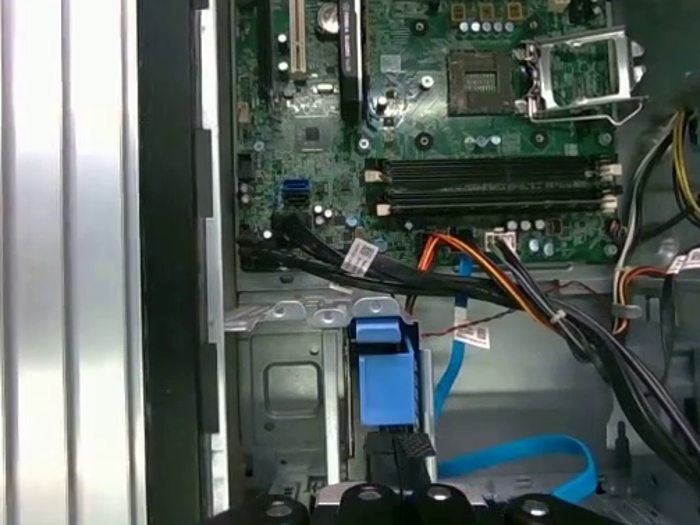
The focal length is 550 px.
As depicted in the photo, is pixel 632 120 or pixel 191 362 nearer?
pixel 191 362

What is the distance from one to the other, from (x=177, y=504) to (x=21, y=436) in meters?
0.24

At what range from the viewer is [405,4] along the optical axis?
0.35 meters

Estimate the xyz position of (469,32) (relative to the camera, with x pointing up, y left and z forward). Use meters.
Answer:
(0.150, -0.078, 0.353)

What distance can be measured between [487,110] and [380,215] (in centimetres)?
10.1

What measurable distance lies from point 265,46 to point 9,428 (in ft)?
0.98

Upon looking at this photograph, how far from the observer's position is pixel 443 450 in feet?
1.21

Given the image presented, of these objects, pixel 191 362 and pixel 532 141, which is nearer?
pixel 191 362

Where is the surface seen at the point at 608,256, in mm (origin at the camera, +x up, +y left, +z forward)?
(4, -167, 353)

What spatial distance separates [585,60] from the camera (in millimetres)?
353

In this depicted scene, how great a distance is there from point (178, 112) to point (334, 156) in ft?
0.55

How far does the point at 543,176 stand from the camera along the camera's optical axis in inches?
13.56

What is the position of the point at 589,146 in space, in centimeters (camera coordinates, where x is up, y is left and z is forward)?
(7.5, -15.6, 35.2)

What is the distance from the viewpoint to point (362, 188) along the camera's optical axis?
0.35m

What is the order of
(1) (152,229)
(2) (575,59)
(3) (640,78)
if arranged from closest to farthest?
(1) (152,229) < (3) (640,78) < (2) (575,59)

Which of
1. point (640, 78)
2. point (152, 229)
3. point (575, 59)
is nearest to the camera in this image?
point (152, 229)

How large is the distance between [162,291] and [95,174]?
216mm

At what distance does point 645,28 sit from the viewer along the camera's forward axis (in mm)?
324

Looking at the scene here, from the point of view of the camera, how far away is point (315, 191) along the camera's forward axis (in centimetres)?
35.0

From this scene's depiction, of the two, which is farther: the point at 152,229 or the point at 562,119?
the point at 562,119

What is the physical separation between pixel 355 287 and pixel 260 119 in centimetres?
13.2

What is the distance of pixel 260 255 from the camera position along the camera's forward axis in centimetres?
32.3

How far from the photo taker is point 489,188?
0.34m
